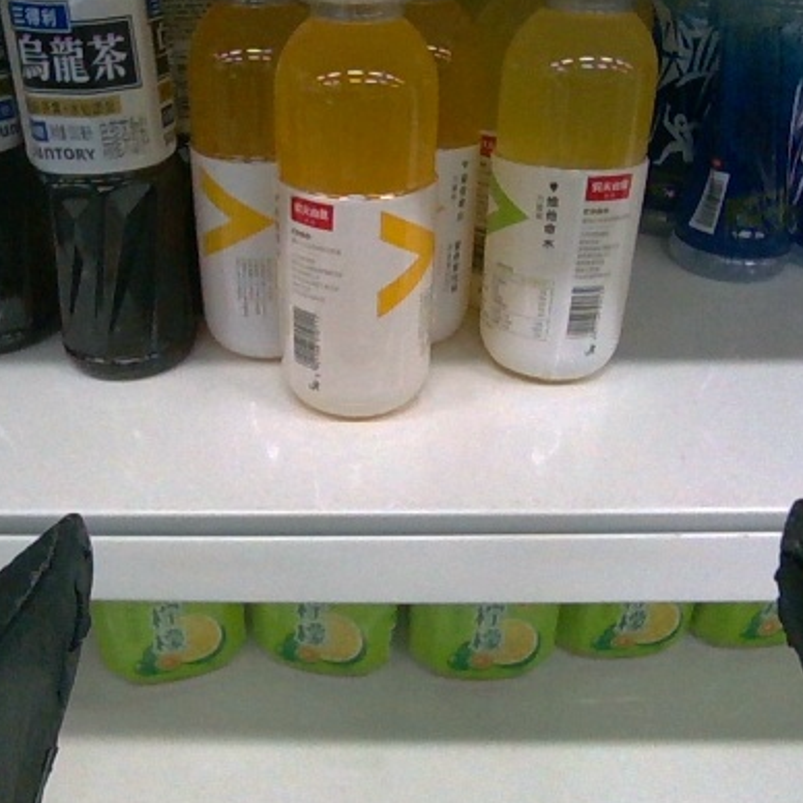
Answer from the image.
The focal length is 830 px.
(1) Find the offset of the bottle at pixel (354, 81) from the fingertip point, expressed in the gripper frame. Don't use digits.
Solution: Left one centimetre, up one centimetre, forward twenty-three centimetres.
